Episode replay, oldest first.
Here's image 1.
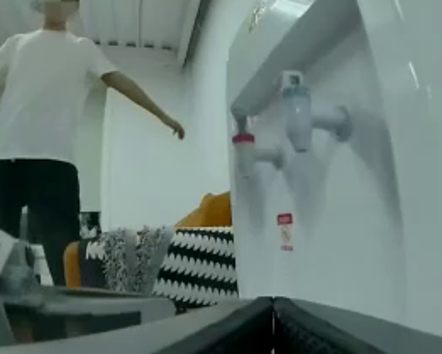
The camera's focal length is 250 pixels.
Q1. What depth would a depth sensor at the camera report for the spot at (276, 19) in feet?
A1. 0.7ft

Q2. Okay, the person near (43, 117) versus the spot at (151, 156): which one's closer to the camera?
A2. the person near (43, 117)

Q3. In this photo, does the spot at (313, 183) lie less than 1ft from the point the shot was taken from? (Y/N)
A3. Y

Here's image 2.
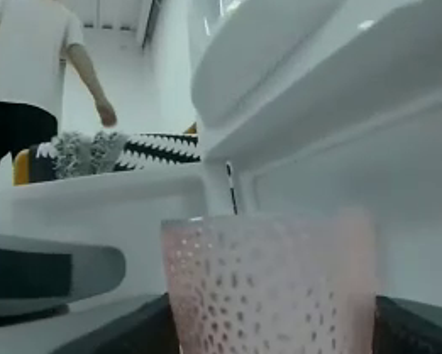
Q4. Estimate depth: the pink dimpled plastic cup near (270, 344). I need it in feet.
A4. 0.2ft

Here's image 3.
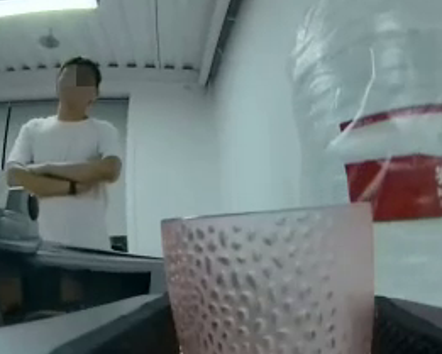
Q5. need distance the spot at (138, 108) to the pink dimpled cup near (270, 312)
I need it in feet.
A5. 11.3ft

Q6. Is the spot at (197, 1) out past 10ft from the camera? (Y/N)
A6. N

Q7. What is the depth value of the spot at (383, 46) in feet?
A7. 0.6ft

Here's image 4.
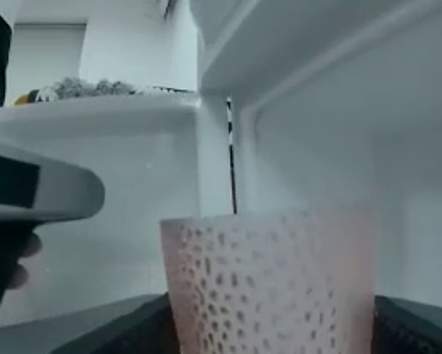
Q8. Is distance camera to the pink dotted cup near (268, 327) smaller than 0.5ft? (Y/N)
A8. Y

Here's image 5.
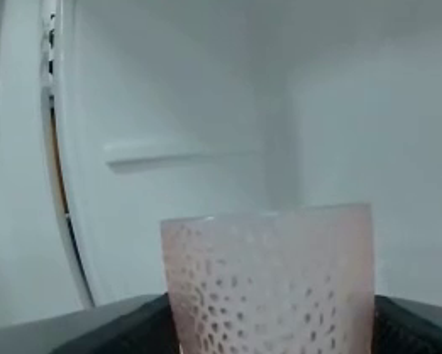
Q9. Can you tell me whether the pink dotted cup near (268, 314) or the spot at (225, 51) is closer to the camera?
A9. the pink dotted cup near (268, 314)

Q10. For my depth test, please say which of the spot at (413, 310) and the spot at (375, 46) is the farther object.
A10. the spot at (375, 46)

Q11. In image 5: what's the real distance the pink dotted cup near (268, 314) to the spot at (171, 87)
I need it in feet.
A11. 0.6ft

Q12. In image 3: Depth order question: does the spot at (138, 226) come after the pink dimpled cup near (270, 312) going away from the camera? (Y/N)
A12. Y

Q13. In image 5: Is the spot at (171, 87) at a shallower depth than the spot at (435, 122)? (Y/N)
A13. N

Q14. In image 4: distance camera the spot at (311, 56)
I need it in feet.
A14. 0.5ft

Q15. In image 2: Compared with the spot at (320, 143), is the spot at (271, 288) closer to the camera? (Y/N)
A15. Y

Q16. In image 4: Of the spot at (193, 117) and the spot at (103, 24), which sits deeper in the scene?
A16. the spot at (103, 24)

